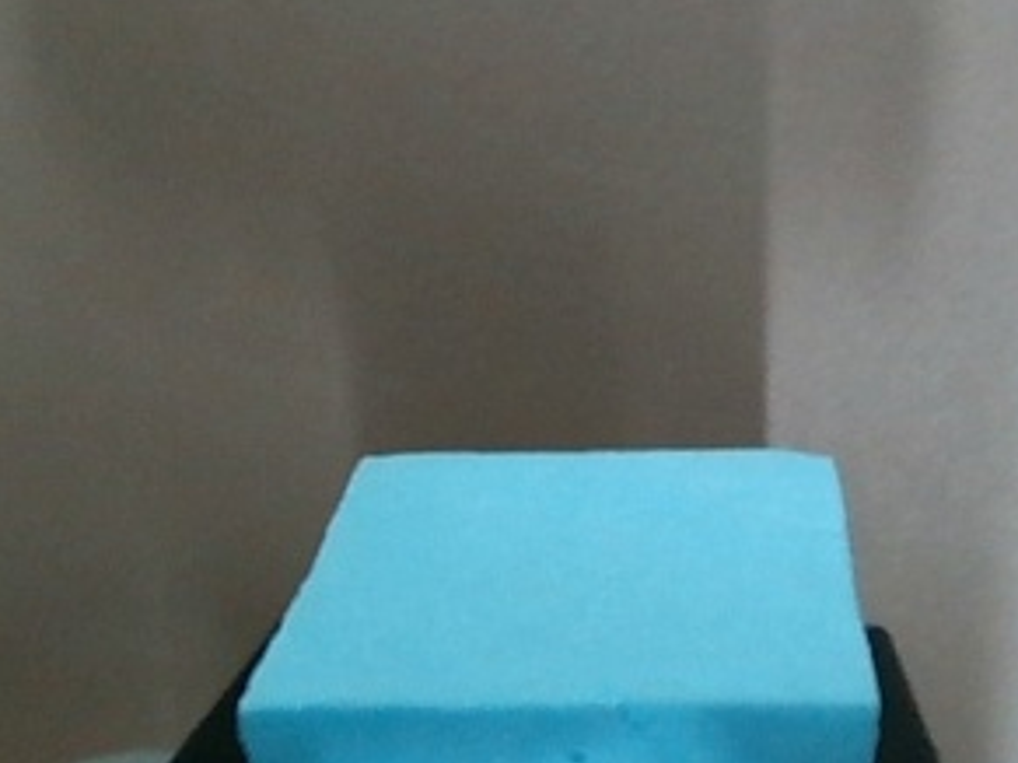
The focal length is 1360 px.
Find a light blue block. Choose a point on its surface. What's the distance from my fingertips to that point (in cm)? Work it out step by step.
Where the fingertips would meet: at (583, 734), depth ~ 16.4 cm
Light blue block: at (561, 705), depth ~ 12.0 cm
Ahead = object depth - fingertip depth = 12.0 - 16.4 = -4.4 cm
Right of the fingertips ~ 0.1 cm
Down from the fingertips ~ -1.9 cm
Total distance = sqrt(ahead**2 + right**2 + down**2) = sqrt((-4.4)**2 + 0.1**2 + (-1.9)**2) = 4.8 cm
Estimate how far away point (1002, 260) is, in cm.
22.2
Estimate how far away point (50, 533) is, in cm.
24.2
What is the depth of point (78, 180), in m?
0.23
